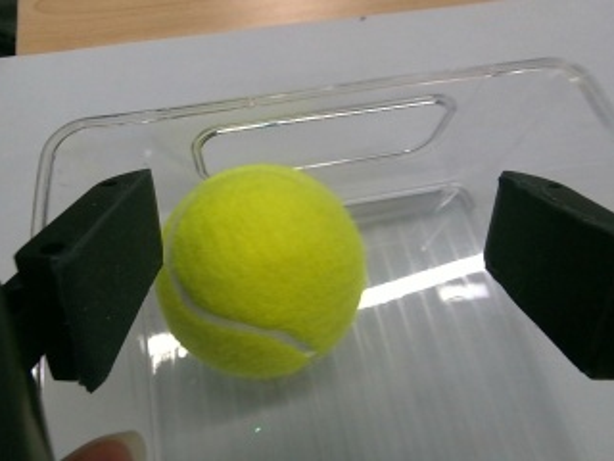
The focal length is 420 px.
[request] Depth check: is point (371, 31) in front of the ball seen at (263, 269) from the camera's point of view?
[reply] No.
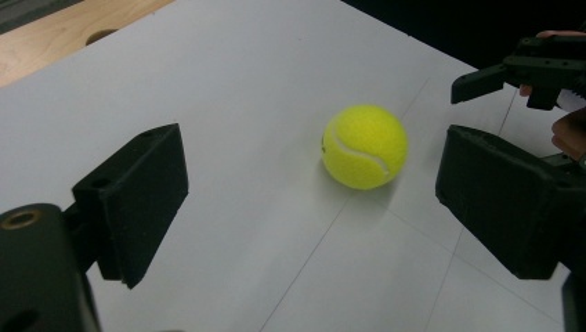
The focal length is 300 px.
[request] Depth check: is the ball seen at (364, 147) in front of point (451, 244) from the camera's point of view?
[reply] Yes.
